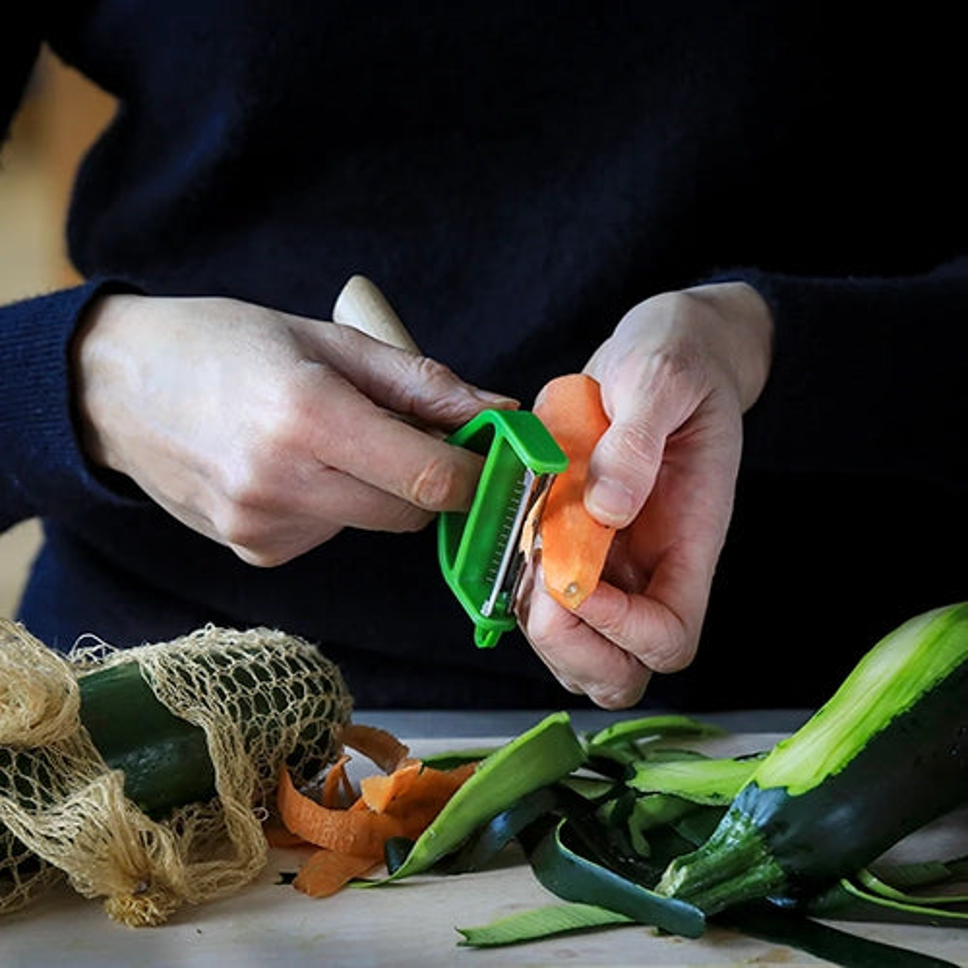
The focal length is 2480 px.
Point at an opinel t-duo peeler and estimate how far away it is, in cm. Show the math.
Position in the image: (496, 496)
Opposite edges: (361, 275), (515, 620)
Size in the image = sqrt((515 - 361)^2 + (620 - 275)^2) = 378 px
Real size ≈ 13.2 cm
Depth = focal length * real size / size in the image = 2480 * 13.2 / 378 = 86.6 cm
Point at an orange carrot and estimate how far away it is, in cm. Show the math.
Position in the image: (568, 490)
Opposite edges: (572, 374), (572, 606)
Size in the image = 606 - 374 = 232 px
Real size ≈ 8.1 cm
Depth = focal length * real size / size in the image = 2480 * 8.1 / 232 = 86.6 cm
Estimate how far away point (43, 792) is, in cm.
84.4
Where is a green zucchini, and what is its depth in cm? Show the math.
Position in the image: (184, 744)
Opposite edges: (93, 742), (349, 703)
Size in the image = sqrt((349 - 93)^2 + (742 - 703)^2) = 259 px
Real size ≈ 9.3 cm
Depth = focal length * real size / size in the image = 2480 * 9.3 / 259 = 89.1 cm
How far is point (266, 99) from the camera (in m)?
1.092
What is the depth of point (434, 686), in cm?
113.8
